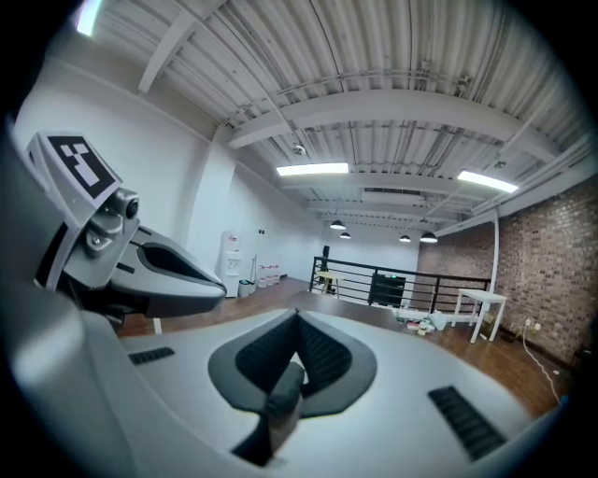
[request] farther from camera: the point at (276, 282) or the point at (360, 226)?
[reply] the point at (360, 226)
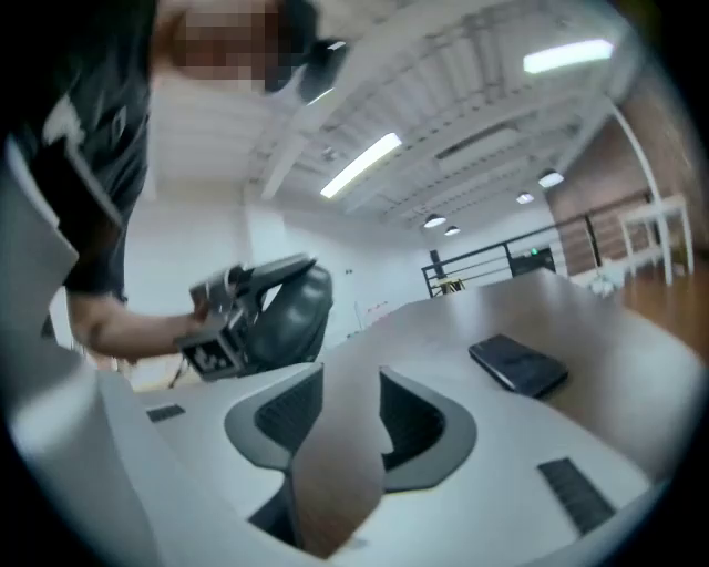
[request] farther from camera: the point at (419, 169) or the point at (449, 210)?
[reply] the point at (449, 210)
